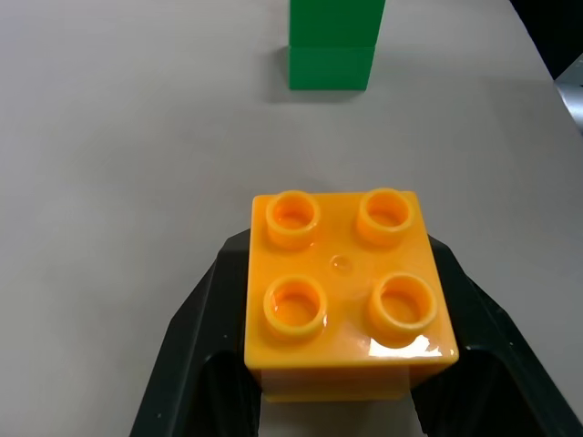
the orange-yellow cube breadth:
3.4 centimeters
